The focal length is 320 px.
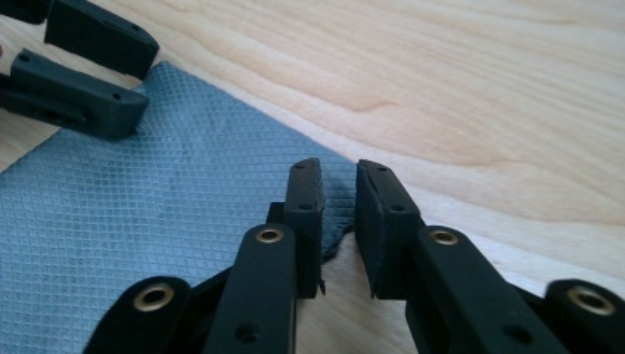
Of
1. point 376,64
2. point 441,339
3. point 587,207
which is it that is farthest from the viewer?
point 376,64

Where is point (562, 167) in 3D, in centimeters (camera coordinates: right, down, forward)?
(9.4, -0.4, 12.0)

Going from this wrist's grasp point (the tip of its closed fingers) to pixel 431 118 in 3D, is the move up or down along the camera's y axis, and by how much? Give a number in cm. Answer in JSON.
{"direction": "up", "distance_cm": 3.1}

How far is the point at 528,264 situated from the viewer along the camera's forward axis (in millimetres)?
103

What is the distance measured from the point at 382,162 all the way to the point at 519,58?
0.090 meters

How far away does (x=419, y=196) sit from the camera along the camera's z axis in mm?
118

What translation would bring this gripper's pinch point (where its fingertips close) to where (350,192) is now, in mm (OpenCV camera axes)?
(4, -1, -8)

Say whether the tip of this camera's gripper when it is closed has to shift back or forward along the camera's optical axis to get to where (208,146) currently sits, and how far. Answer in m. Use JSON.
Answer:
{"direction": "forward", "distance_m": 0.023}

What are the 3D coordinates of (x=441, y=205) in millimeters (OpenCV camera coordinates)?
(47, 10, 115)

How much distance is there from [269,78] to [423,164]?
0.271ft

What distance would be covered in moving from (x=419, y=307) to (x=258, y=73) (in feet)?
0.426

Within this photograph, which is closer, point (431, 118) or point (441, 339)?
point (441, 339)

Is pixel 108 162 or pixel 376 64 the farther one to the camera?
pixel 376 64

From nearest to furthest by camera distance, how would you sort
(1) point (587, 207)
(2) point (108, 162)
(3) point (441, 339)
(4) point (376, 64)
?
(3) point (441, 339), (1) point (587, 207), (2) point (108, 162), (4) point (376, 64)

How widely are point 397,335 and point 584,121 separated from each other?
11.6 cm

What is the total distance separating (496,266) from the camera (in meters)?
0.103

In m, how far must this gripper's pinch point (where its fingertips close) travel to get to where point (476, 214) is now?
0.050

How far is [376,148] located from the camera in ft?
0.427

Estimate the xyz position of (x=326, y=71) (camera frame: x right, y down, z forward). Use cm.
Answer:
(0.7, -5.1, 15.4)

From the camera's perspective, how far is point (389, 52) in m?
0.158

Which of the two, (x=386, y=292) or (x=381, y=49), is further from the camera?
(x=381, y=49)

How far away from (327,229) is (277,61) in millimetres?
98

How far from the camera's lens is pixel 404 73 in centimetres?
15.0

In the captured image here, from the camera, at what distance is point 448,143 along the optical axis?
12.9 cm

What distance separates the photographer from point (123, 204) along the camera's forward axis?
0.125 metres

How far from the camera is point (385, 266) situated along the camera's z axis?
0.072m

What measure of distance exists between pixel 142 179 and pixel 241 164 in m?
0.041
